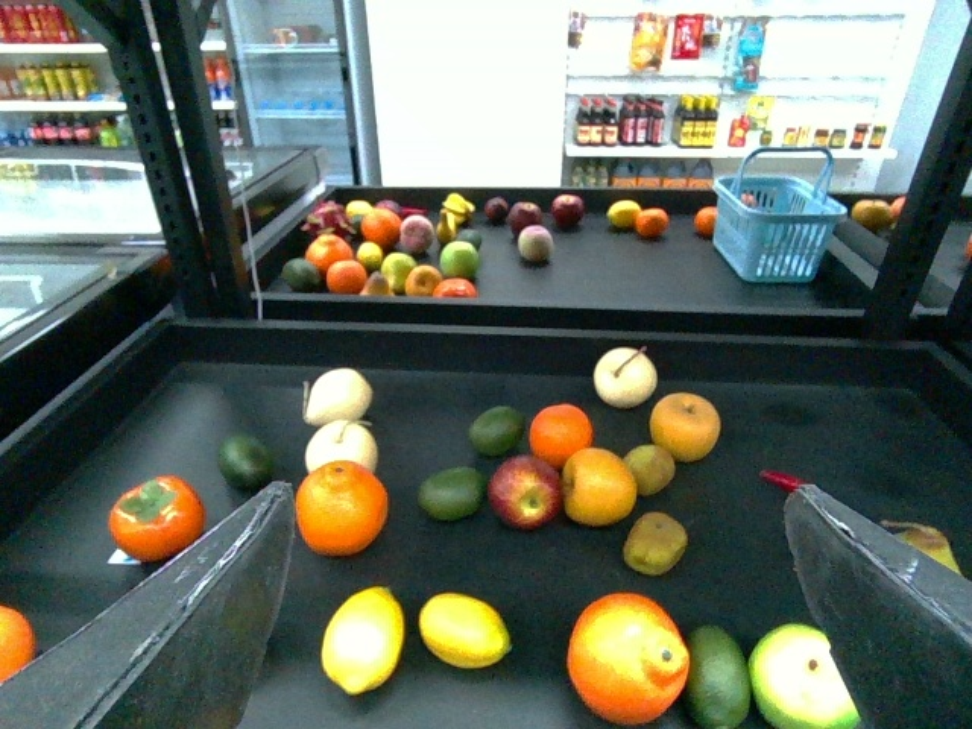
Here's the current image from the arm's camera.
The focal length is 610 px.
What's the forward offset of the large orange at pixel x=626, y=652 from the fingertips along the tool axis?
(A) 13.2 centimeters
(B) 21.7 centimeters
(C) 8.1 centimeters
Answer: B
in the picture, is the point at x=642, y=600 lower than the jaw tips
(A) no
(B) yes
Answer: B
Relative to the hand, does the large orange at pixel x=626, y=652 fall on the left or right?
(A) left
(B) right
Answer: B
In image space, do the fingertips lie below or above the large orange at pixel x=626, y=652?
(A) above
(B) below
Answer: A
